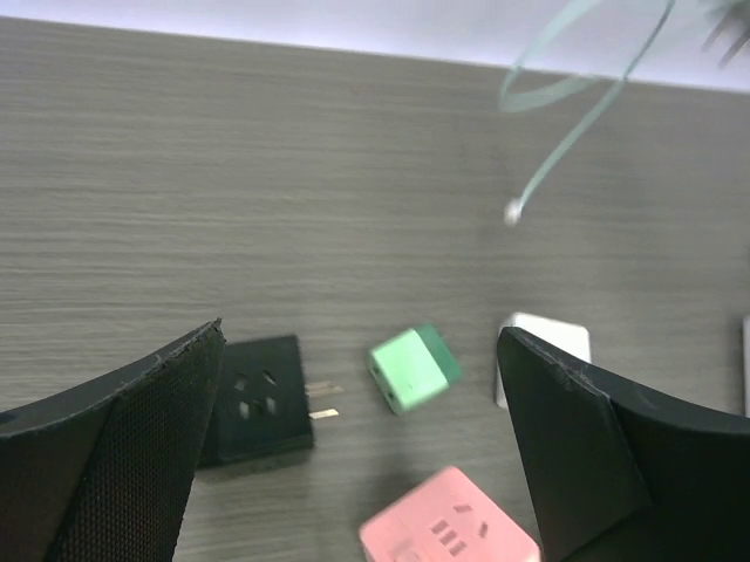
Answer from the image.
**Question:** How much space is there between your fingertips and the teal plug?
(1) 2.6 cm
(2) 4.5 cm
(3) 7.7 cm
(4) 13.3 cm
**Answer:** (4) 13.3 cm

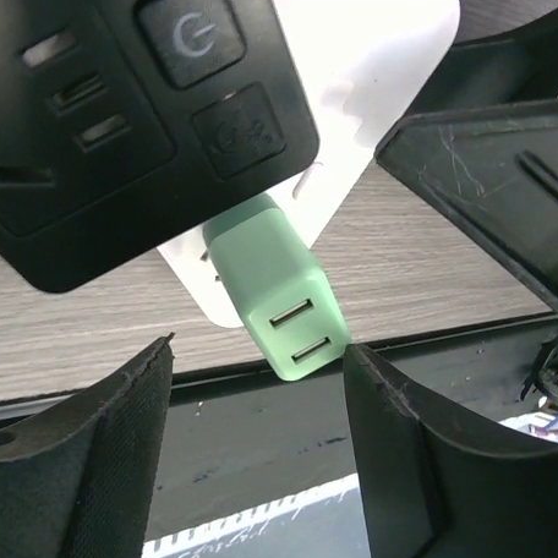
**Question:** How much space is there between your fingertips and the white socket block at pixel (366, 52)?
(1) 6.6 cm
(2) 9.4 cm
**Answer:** (2) 9.4 cm

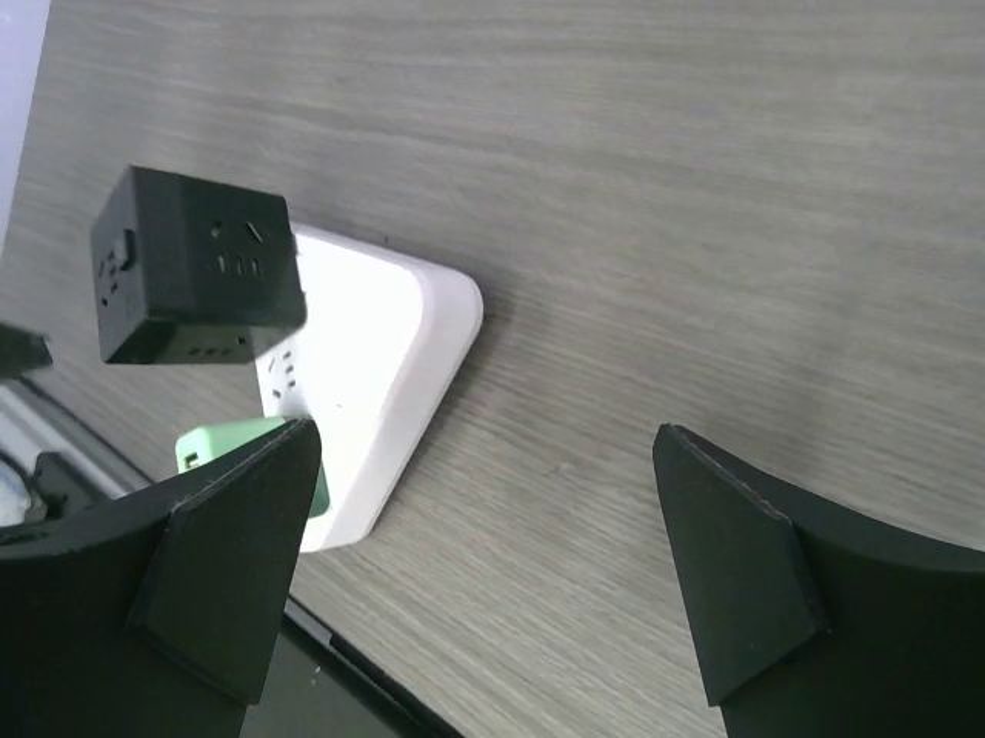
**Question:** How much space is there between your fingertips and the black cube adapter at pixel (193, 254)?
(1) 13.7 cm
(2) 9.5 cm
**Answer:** (1) 13.7 cm

